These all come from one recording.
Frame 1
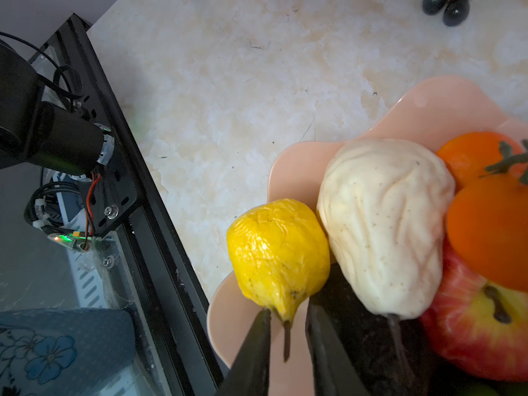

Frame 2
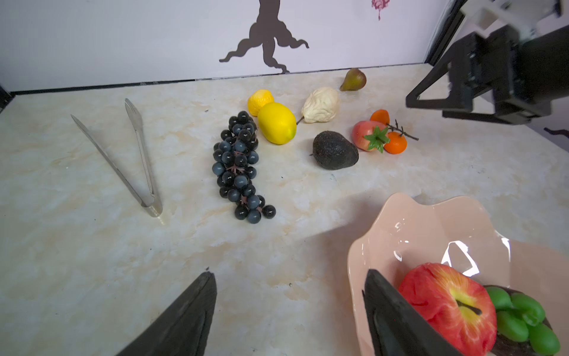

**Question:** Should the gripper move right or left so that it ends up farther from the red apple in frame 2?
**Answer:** left

